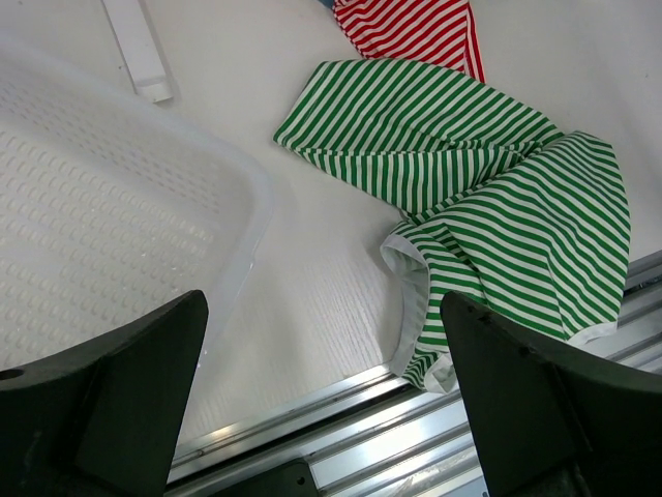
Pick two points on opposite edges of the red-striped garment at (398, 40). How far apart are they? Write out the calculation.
Physical size ≈ 13.3 cm
Edge pixels: (351, 40), (477, 40)
Size in pixels = 477 − 351 = 126 px
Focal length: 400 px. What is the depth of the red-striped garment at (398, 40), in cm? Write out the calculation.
Distance from the camera = focal length × physical size / size in pixels = 400 × 13.3 / 126 = 42.2 cm
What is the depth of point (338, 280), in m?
0.371
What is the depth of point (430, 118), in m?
0.381
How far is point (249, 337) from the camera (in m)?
0.352
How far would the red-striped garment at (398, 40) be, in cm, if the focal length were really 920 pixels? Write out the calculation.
Distance from the camera = focal length × physical size / size in pixels = 920 × 13.3 / 126 = 97.1 cm
